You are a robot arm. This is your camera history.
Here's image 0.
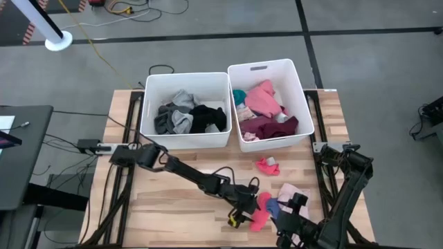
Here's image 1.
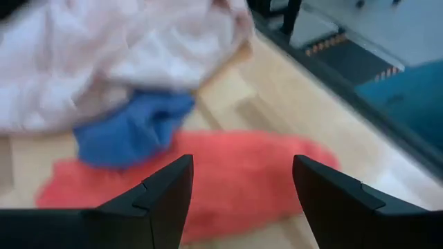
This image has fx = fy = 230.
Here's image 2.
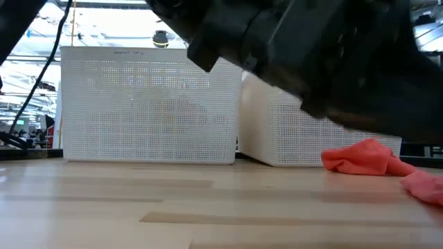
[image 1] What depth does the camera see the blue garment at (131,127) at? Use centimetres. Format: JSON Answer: {"result_cm": 13.7}
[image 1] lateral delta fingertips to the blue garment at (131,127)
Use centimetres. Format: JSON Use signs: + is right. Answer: {"right_cm": -6.6}
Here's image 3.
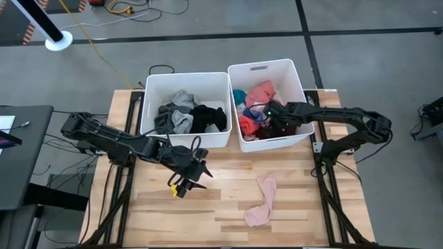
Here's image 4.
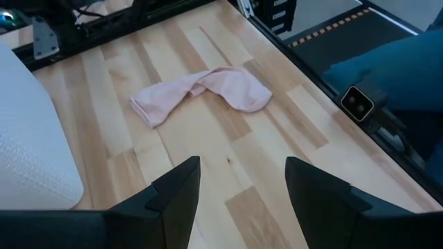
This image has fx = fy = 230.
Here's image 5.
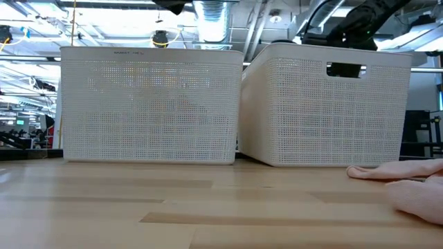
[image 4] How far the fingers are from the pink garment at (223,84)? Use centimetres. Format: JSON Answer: {"result_cm": 30.5}
